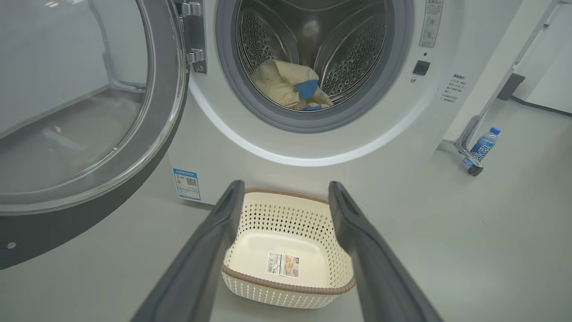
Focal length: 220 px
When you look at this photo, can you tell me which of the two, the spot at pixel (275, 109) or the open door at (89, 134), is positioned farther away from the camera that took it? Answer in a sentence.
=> The spot at pixel (275, 109) is the more distant one.
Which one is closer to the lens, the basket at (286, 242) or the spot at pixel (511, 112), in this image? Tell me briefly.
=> The basket at (286, 242), I think.
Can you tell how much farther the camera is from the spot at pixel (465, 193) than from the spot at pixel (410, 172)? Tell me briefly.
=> Around 16.4 inches, I think.
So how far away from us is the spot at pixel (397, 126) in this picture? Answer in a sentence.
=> It's 16.6 inches away.
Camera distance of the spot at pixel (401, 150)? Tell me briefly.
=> Maybe 17.3 inches.
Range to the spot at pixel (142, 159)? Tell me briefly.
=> 10.1 inches from the camera.
